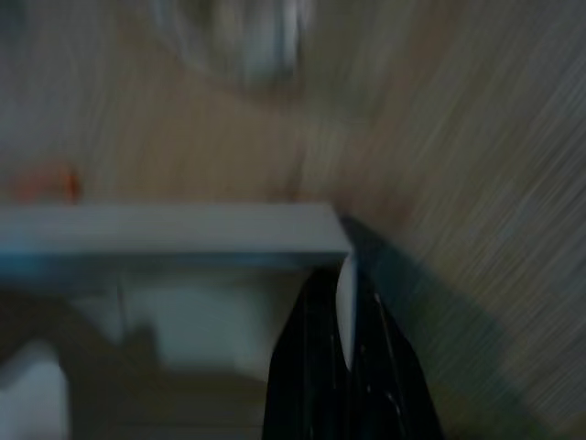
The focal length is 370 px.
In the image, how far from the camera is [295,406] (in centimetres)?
6.2

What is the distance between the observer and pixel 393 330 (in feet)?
0.244

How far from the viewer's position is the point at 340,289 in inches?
3.19

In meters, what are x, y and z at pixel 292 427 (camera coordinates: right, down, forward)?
(-0.001, 0.034, 0.061)

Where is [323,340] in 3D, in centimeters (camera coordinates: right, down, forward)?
(0.5, 2.3, 7.1)

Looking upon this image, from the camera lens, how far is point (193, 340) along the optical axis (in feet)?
0.405

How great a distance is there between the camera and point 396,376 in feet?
0.214

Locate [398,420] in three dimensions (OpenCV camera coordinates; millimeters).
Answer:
(17, 34, 62)

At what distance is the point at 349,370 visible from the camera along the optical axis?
0.069 m

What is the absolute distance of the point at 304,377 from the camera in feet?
0.214

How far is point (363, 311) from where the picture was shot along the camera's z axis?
0.076m

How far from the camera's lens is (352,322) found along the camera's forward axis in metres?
0.075
